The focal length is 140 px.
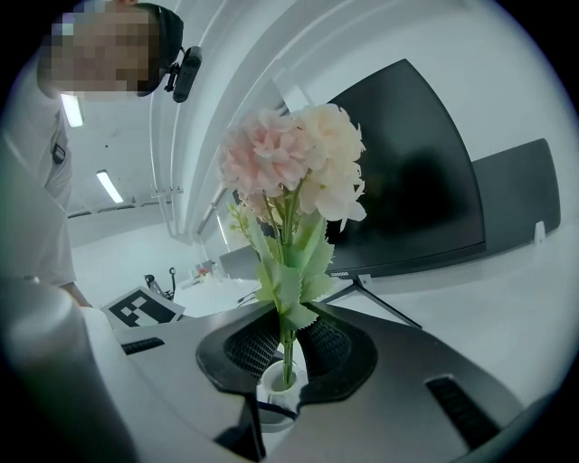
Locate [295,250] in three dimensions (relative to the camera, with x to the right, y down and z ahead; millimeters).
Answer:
(3, 14, 92)

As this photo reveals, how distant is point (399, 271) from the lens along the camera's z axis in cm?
32.8

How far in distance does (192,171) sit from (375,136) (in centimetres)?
181.2

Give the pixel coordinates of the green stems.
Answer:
(287, 356)

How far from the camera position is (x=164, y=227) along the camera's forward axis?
2.90 metres

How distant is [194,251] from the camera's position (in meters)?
3.10

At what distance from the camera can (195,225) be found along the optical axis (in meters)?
2.70

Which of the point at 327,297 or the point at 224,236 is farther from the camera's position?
the point at 224,236

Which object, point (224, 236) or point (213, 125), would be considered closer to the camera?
point (213, 125)

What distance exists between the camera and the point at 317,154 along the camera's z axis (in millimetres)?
71

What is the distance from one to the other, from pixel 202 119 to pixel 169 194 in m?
1.11

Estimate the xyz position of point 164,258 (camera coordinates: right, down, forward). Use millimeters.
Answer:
(-3175, 686, 2686)

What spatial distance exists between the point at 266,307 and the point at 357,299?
345 millimetres

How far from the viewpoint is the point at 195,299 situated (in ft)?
2.89

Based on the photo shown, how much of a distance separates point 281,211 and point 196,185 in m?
1.98

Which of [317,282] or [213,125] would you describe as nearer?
[317,282]

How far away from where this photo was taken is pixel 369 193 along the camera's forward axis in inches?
8.85

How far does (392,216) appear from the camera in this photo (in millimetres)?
212
